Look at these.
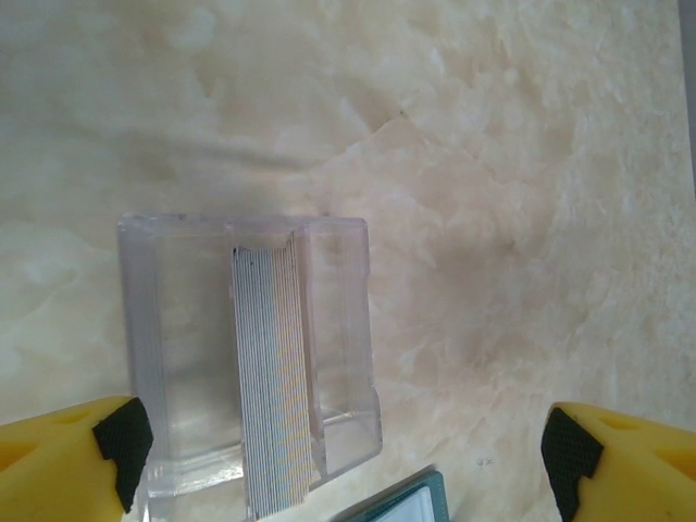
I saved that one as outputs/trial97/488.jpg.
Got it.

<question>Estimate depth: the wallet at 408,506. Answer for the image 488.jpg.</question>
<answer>24.2 cm.</answer>
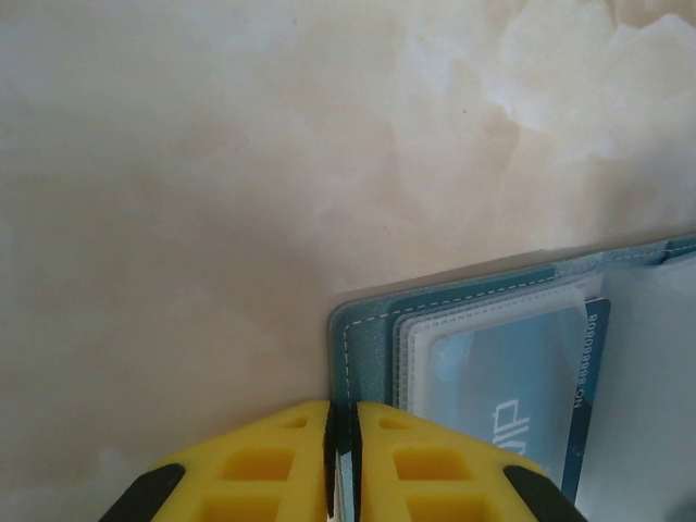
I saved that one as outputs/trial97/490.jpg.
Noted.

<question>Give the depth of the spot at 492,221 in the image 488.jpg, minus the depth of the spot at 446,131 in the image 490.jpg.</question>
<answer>22.0 cm.</answer>
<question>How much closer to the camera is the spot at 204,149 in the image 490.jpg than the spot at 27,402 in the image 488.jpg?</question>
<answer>8.7 cm.</answer>
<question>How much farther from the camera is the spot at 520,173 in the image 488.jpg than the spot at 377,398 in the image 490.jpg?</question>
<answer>23.3 cm.</answer>
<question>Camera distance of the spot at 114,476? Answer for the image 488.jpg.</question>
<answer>8.2 cm.</answer>
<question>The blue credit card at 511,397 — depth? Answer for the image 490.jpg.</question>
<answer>10.5 cm.</answer>
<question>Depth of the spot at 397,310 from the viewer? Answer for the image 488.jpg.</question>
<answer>25.4 cm.</answer>
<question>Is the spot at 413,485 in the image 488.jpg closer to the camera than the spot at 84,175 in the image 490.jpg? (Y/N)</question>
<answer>N.</answer>
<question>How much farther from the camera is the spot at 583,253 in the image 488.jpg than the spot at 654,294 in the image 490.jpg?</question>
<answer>25.7 cm.</answer>
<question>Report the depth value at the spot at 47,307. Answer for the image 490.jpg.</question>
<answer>6.5 cm.</answer>
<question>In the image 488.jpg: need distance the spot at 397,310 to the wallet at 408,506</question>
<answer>11.1 cm.</answer>
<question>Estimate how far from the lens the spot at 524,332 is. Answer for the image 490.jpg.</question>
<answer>10.1 cm.</answer>
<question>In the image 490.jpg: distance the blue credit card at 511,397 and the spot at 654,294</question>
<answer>5.0 cm.</answer>
